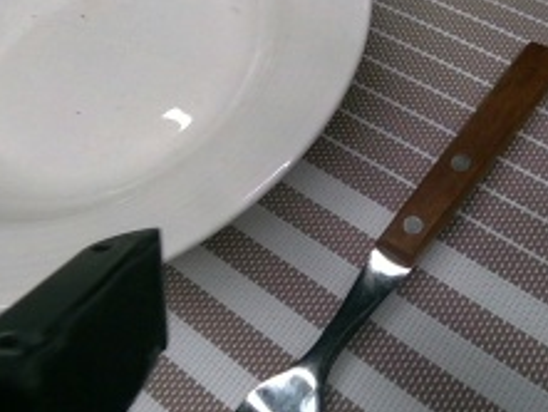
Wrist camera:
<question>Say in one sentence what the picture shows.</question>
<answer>The picture shows part of a white plate and a wooden-handled metal utensil on a striped woven surface, with a black gripper part in the corner.</answer>
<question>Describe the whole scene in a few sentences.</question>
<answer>A glossy white plate sits on a striped brown and pale grey woven surface, with light reflecting off it. Beside it lies a metal utensil with a brown wooden handle, its far end cut off by the bottom of the picture. A black part, probably one of the gripper's fingers, reaches in at the lower left.</answer>
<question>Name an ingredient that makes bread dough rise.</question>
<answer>Yeast.</answer>
<question>Tell me how far into the scene the point at (385, 385) sits, measured from the camera. I need it in mm.</question>
<answer>That's 155 millimeters.</answer>
<question>Need depth of the point at (38, 276) from the camera. I need it in mm.</question>
<answer>156 millimeters or so.</answer>
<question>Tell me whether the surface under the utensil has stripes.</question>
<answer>Yes, it is striped.</answer>
